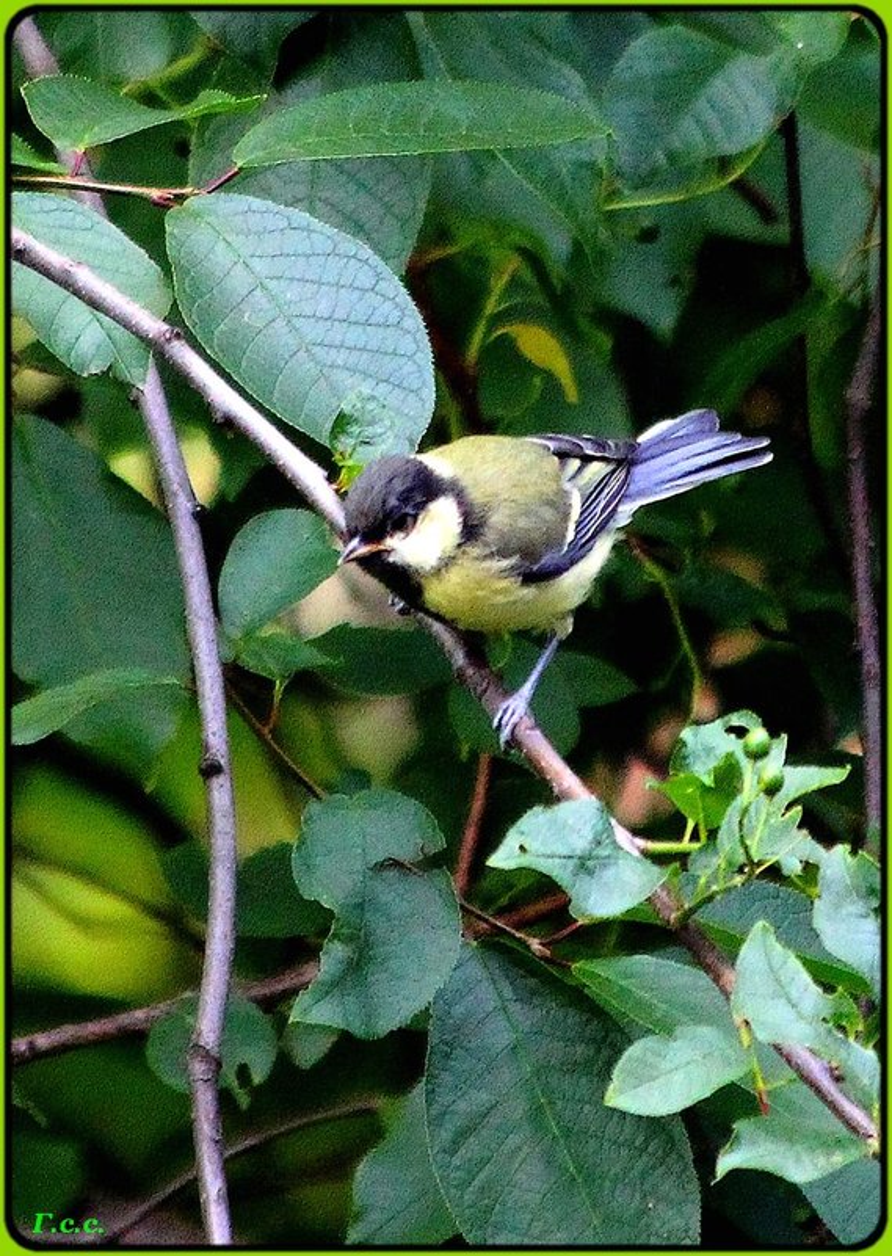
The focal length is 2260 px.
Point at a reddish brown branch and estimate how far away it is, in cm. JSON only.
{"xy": [864, 562], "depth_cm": 63.6}
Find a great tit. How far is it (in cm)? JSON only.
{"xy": [522, 522], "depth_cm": 68.0}
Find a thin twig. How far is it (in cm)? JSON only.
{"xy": [215, 753], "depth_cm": 51.5}
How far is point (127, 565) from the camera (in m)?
0.61
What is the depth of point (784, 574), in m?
0.69
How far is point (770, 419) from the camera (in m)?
0.72
